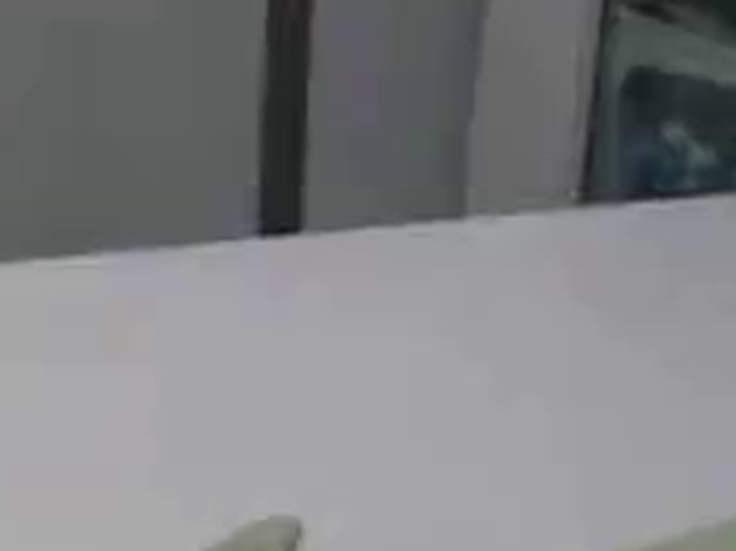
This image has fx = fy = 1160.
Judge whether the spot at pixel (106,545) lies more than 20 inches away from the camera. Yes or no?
No

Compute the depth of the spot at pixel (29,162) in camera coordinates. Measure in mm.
About 1515 millimetres

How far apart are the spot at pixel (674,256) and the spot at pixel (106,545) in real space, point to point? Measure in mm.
About 310 millimetres

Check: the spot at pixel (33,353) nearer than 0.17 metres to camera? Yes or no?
No

